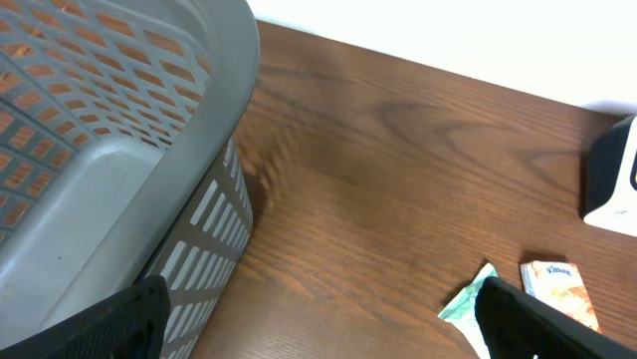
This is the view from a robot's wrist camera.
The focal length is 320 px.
(1) To line the hand up with the packet at (456, 314), how far left or right, and how far up or down?
[A] left by 15.1 centimetres / up by 21.6 centimetres
[B] right by 15.1 centimetres / down by 21.6 centimetres
[C] right by 15.1 centimetres / up by 21.6 centimetres
[D] left by 15.1 centimetres / down by 21.6 centimetres
Solution: B
(2) How far forward must the end effector still travel before its fingertips draw even with the packet at (456, 314)?
[A] 18.2 centimetres
[B] 30.4 centimetres
Solution: A
